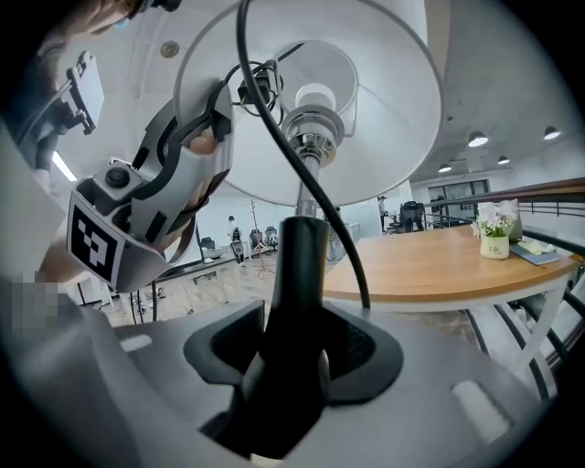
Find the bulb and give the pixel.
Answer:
[316, 101]

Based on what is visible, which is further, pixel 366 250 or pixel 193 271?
pixel 193 271

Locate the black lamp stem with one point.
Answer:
[298, 264]

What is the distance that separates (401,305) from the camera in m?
0.30

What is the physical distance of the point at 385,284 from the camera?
38.3 cm

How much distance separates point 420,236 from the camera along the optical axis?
0.81 m

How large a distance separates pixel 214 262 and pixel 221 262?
3.07 inches

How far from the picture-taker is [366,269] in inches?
21.19

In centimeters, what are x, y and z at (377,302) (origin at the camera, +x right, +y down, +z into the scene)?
(24.7, 20.2, 34.5)

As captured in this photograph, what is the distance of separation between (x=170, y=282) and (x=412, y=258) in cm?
163.6

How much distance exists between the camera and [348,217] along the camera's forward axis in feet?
14.01

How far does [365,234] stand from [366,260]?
160.33 inches

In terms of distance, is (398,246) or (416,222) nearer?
(398,246)

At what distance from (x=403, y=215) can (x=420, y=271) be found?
2.85m

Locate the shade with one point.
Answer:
(384, 111)

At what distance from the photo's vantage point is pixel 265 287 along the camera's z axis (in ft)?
7.89

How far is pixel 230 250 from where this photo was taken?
4.51m

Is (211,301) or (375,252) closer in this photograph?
(375,252)

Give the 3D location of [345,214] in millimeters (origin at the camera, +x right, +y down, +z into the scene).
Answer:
(1661, -611, 4284)

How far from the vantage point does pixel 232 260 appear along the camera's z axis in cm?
142.2
